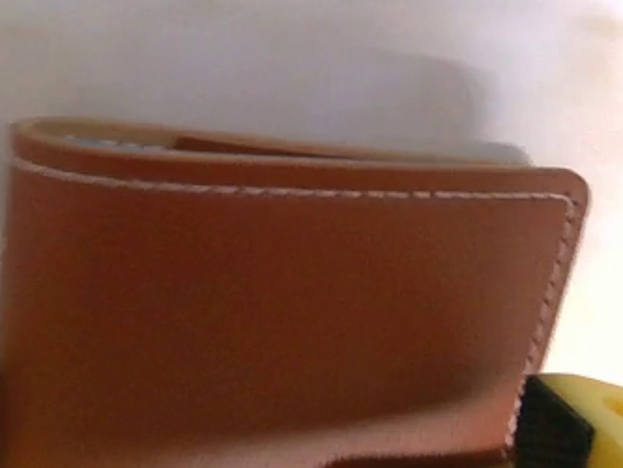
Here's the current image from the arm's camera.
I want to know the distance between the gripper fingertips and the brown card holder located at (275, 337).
0.014 m.
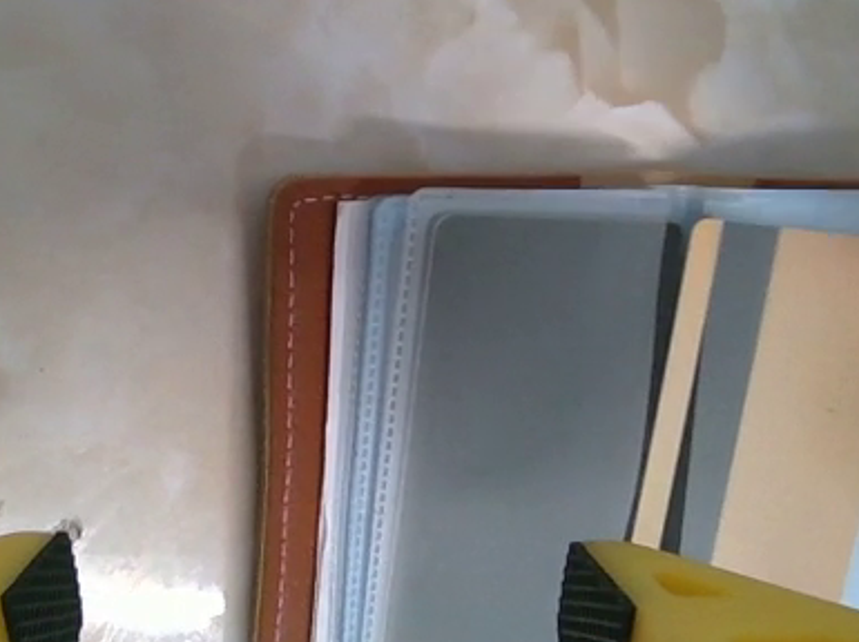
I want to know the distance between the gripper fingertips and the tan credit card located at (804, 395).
0.127 m.
